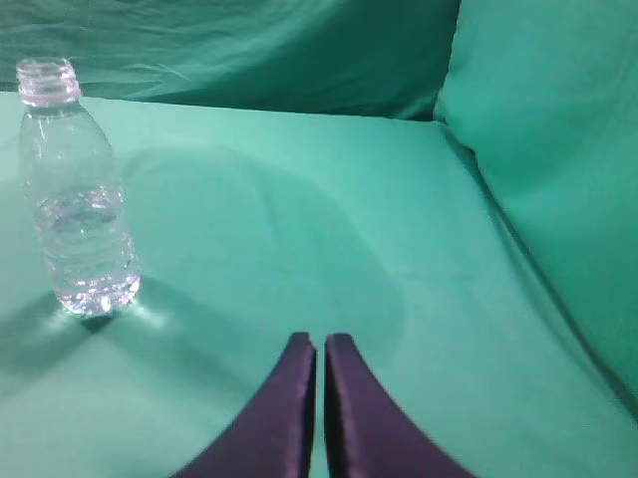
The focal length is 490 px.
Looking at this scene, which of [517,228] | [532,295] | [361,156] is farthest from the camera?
[361,156]

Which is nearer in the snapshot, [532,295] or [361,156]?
[532,295]

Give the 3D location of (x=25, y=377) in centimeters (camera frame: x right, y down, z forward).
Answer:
(-18.7, 9.9, 31.2)

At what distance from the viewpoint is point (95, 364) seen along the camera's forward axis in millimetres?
322

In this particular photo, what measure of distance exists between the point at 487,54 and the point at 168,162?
1.202 ft

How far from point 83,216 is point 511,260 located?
0.341m

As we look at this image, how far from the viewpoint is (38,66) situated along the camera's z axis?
0.885 feet

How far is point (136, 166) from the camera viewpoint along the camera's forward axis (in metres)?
0.537

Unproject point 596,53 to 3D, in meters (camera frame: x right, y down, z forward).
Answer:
(0.198, -0.121, 0.354)

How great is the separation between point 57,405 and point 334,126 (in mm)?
455

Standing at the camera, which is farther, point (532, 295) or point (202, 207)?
point (202, 207)

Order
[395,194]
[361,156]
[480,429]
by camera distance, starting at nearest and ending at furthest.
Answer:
[480,429] → [395,194] → [361,156]

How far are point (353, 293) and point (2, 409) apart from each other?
0.241 metres

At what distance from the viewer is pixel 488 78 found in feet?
1.705

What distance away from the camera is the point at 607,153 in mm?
342

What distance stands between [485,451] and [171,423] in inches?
7.20

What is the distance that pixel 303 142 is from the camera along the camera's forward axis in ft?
1.973

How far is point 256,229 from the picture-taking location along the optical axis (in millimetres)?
451

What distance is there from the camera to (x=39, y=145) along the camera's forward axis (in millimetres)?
284

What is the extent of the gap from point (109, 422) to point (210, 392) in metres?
0.059

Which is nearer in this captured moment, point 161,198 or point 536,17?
point 536,17

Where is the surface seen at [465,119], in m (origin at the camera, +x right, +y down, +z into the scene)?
(0.168, -0.120, 0.572)

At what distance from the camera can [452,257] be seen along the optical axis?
429 millimetres
